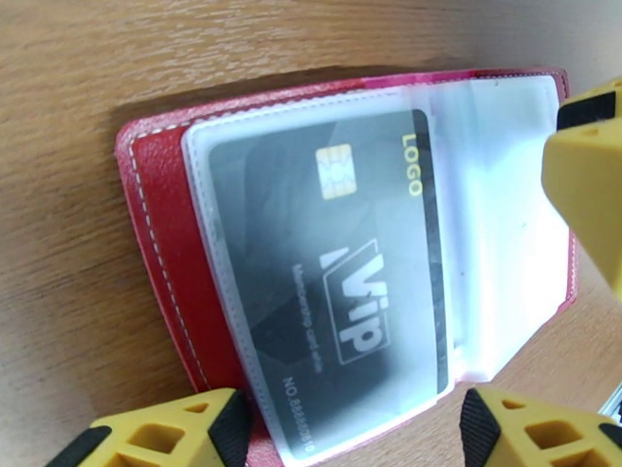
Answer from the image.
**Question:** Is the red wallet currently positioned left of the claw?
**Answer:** yep

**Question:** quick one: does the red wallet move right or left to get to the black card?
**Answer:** right

